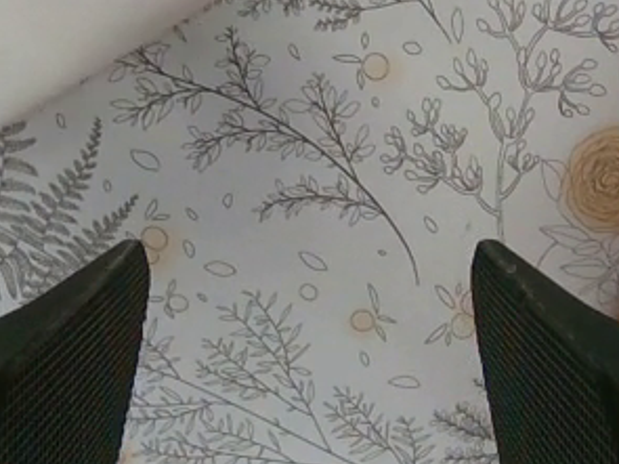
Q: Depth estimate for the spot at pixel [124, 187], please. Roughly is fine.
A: Its depth is about 273 mm.
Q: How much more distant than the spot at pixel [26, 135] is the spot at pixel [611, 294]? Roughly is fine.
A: 43 mm, approximately.
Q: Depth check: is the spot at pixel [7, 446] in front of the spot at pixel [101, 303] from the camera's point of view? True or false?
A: True.
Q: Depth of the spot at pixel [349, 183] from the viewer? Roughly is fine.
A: The spot at pixel [349, 183] sits about 282 mm away.
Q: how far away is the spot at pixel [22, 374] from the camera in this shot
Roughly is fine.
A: 91 mm from the camera.
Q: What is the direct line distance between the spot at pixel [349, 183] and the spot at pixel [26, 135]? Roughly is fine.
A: roughly 107 mm
